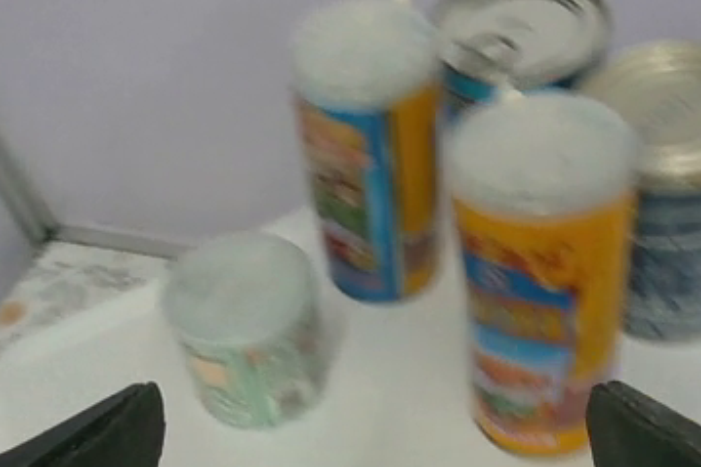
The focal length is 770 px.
- To shift a zoomed-in viewing window from the orange can at pixel [539, 278] over to the short can at pixel [247, 329], would the window move left or right?
A) left
B) right
- A)
- Seen by the camera, which item is not farther left, the short can at pixel [247, 329] or the orange can at pixel [539, 278]?
A) the orange can
B) the short can
- A)
